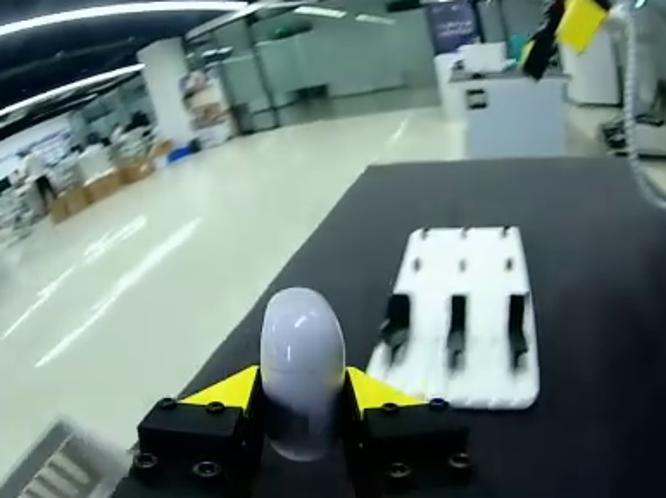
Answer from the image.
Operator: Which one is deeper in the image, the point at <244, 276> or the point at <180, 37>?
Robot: I'd go with the point at <180, 37>.
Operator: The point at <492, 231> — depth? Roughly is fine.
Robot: About 0.5 m from the camera.
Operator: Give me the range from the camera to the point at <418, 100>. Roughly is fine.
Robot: The point at <418, 100> sits about 4.7 m away.
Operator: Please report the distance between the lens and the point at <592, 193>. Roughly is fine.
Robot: 0.5 m, roughly.
